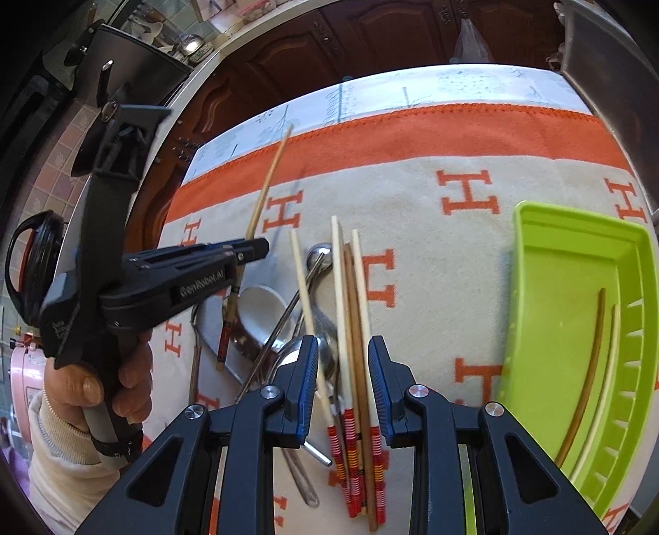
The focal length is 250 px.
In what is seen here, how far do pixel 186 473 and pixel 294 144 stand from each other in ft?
1.04

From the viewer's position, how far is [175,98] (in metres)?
0.42

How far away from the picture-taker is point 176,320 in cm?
28.3

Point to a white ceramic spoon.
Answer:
[258, 309]

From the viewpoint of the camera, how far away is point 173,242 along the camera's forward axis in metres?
0.34

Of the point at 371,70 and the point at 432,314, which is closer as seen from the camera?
the point at 432,314

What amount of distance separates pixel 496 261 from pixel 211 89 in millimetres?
837

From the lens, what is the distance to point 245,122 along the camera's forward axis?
36.0 cm

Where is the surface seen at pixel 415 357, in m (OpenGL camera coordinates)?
(0.051, -0.050, -0.162)

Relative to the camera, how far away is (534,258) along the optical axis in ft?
0.46

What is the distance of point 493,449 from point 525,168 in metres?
0.21

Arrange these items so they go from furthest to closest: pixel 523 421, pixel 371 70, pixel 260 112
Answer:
pixel 260 112, pixel 371 70, pixel 523 421

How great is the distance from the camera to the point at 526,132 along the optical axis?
6.27 inches

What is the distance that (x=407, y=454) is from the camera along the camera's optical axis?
0.14 meters

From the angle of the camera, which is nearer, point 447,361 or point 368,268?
point 447,361

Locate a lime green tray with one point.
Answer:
(547, 329)

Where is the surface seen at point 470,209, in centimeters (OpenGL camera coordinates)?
(9.9, 5.7, -17.0)

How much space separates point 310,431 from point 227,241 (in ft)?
0.55

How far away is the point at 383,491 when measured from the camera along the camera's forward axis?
138mm
